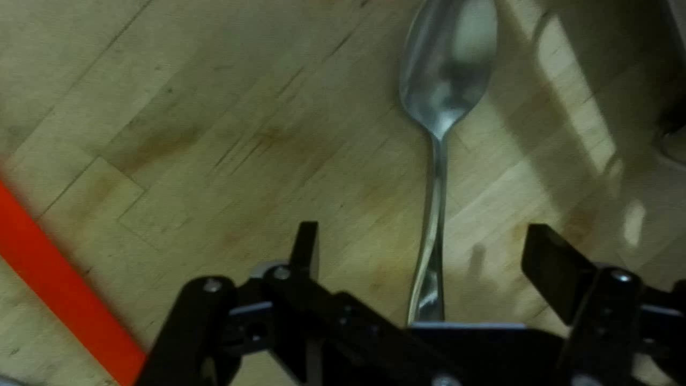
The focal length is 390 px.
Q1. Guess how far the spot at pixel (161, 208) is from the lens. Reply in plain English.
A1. From where the picture was taken, the spot at pixel (161, 208) is about 0.180 metres away.

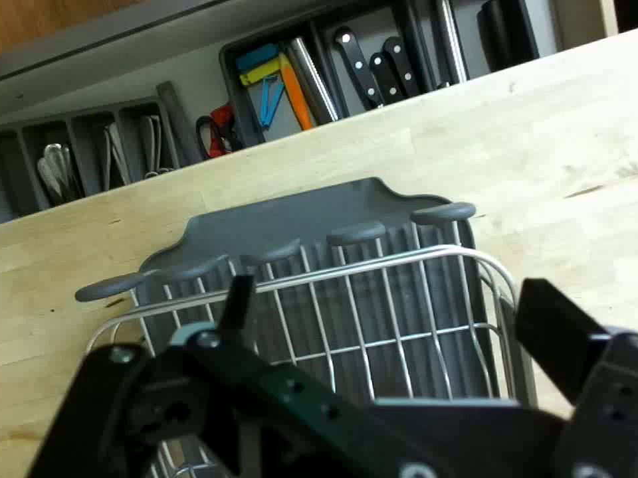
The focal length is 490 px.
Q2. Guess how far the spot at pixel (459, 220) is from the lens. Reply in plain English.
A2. From where the picture was taken, the spot at pixel (459, 220) is about 0.392 metres away.

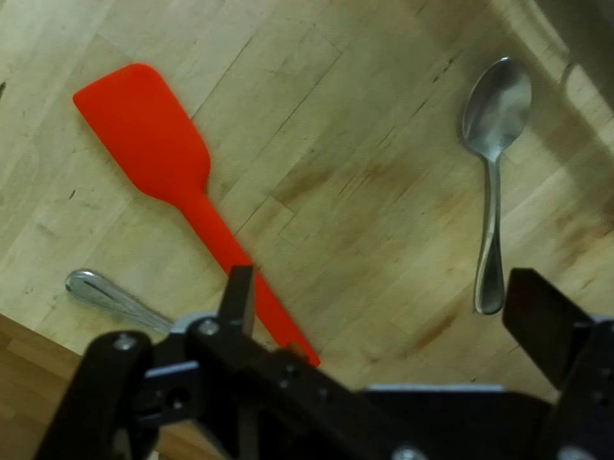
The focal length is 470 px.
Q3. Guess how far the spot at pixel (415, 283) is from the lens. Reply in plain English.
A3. From where the picture was taken, the spot at pixel (415, 283) is about 0.359 metres away.

